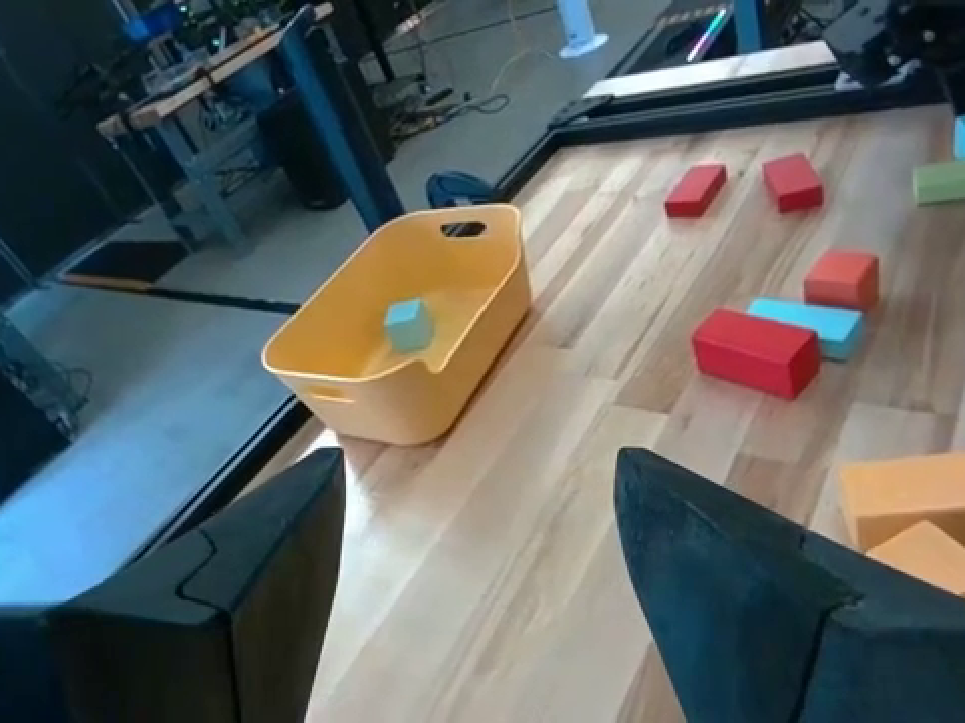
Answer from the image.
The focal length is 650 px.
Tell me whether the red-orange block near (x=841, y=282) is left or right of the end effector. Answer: Right.
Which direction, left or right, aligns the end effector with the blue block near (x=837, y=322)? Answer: Right.
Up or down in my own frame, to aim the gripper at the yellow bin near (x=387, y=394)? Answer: Down.
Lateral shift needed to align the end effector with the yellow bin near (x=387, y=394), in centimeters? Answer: 3.8 centimetres left.
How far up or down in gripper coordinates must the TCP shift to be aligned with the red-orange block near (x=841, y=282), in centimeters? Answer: 2.6 centimetres down.
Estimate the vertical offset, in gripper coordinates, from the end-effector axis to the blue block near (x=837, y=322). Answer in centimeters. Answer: 4.6 centimetres down.
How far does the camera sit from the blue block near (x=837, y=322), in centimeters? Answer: ~36.6 centimetres.
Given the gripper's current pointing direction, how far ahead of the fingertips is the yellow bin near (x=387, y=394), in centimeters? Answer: ~28.6 centimetres.
